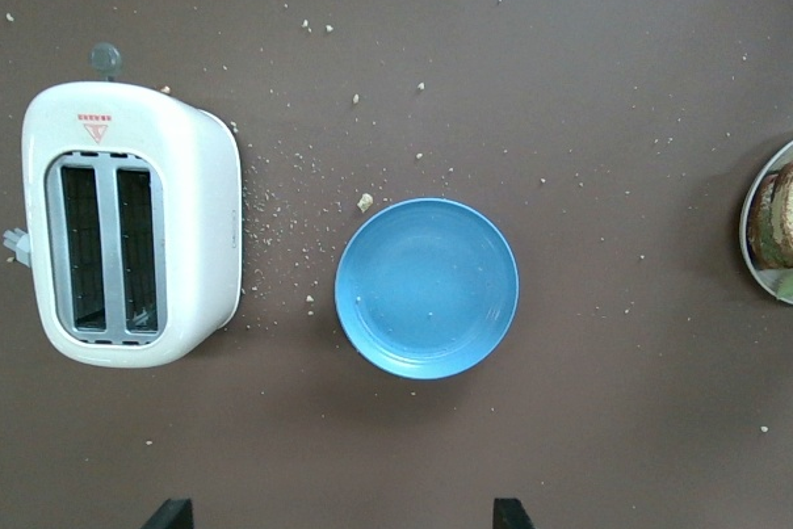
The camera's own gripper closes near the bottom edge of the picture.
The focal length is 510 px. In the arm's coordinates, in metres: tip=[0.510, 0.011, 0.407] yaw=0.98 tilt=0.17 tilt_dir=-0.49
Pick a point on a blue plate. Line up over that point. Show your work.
Blue plate: pixel (427, 284)
Where the gripper would land: (361, 279)
Gap right in the picture: about 0.072 m
Gap up in the picture: about -0.006 m
Picture right, in the arm's axes = (cos(yaw), sin(yaw)) = (cos(0.98), sin(0.98)) = (0.557, 0.830)
Picture up, in the arm's axes = (-sin(yaw), cos(yaw)) = (-0.830, 0.557)
Move = gap right * picture right + gap up * picture up = 0.072 * (0.557, 0.830) + (-0.006) * (-0.830, 0.557) = (0.045, 0.056) m
New position = tip + move = (0.510, 0.011) + (0.045, 0.056) = (0.555, 0.067) m
Length of the move = sqrt(0.045^2 + 0.056^2) = 0.072 m
Lined up to begin with (within 0.02 m)? 0.072 >= 0.02, so no
